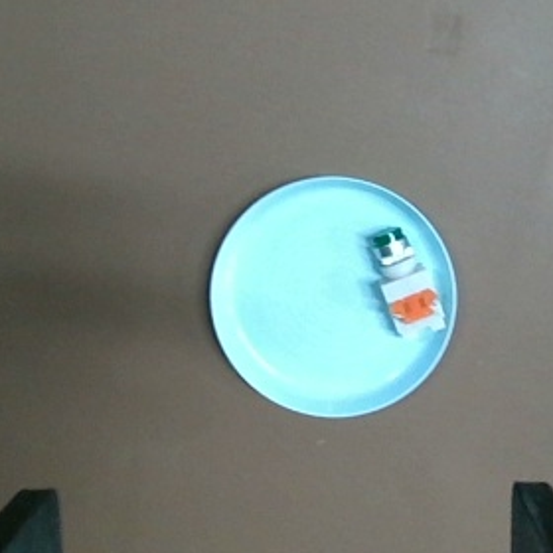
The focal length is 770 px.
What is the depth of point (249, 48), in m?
0.57
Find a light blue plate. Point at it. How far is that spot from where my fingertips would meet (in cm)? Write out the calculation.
Where the fingertips would meet: at (291, 503), depth ≈ 16.4 cm
Light blue plate: at (303, 324), depth ≈ 59.1 cm
Forward = object depth - fingertip depth = 59.1 - 16.4 = 42.7 cm
Right of the fingertips ≈ -1.7 cm
Down from the fingertips ≈ 2.3 cm
Straight-line distance = √(forward² + right² + down²) = √(42.7² + (-1.7)² + 2.3²) = 42.8 cm
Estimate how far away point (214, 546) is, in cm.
61.8
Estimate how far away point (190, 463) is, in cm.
61.0
